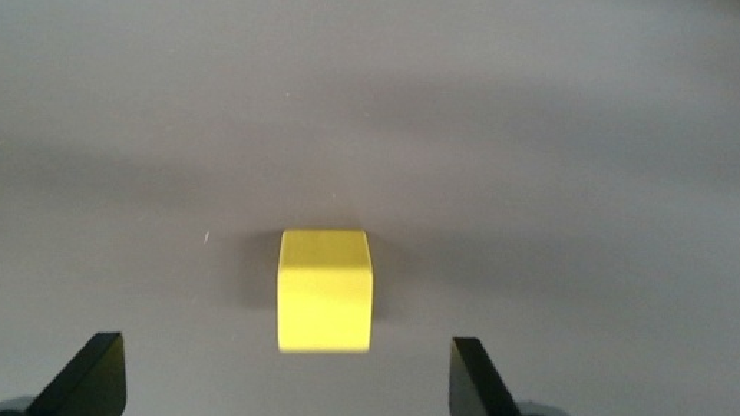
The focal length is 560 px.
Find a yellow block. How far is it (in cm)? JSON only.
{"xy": [323, 268], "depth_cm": 28.7}
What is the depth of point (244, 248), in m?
0.34
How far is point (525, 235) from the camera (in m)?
0.34
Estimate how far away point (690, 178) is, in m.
0.32
